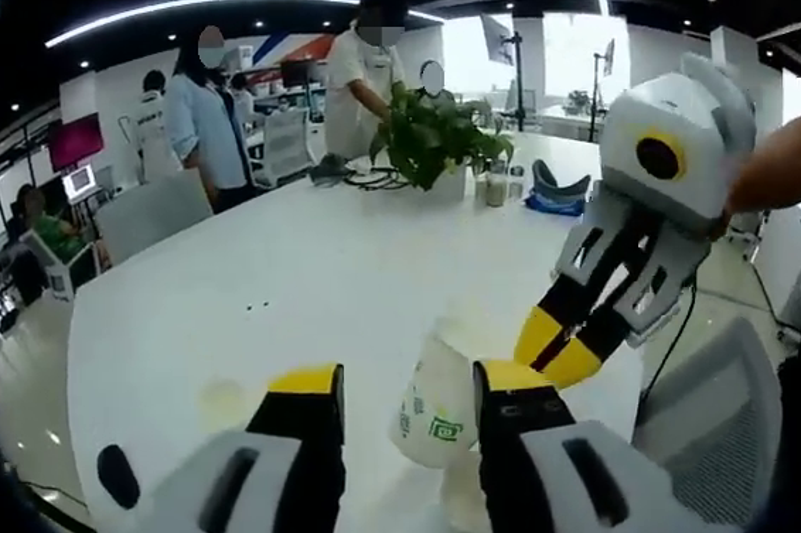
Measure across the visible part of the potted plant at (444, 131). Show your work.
Real size ≈ 22.9 cm
Opposite edges: (435, 185), (449, 102)
Size in pixels = √((449 - 435)² + (185 - 102)²) = 84 px
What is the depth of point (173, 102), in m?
0.903
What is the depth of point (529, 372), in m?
0.091
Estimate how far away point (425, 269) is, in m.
0.572
